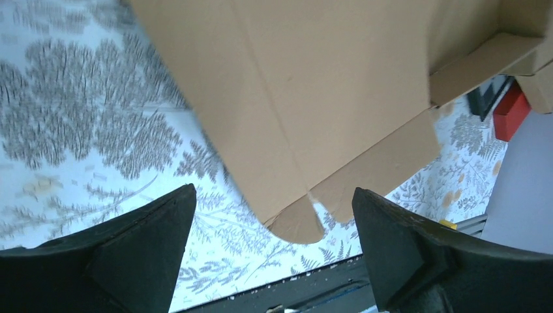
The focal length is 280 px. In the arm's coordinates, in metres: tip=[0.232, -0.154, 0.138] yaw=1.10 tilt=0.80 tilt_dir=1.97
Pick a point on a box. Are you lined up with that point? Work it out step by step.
Box: pixel (300, 73)
Spot straight below the gripper: (197, 147)
Error right in the image ≈ 0.076 m
Error up in the image ≈ 0.063 m
Image right, in the arm's axes = (cos(yaw), sin(yaw)) = (cos(1.10), sin(1.10)) = (0.454, 0.891)
Image up, in the arm's axes = (-sin(yaw), cos(yaw)) = (-0.891, 0.454)
Move = error right × image right + error up × image up = 0.076 × (0.454, 0.891) + 0.063 × (-0.891, 0.454) = (-0.022, 0.096) m
New position = tip + move = (0.232, -0.154) + (-0.022, 0.096) = (0.210, -0.058) m
Length of the move = √((-0.022)² + 0.096²) = 0.098 m
Lined up (within 0.02 m)? 0.098 ≥ 0.02, so no
